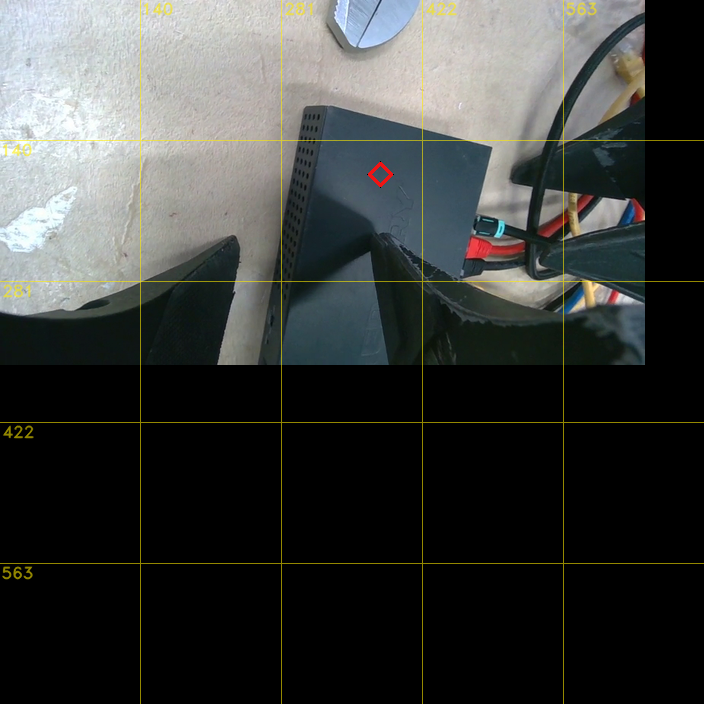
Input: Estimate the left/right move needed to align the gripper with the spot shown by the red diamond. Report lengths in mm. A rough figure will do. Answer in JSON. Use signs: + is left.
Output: {"left_mm": -32}
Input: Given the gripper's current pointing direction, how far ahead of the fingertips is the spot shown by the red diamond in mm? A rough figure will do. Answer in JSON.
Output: {"estimate_mm": 21}
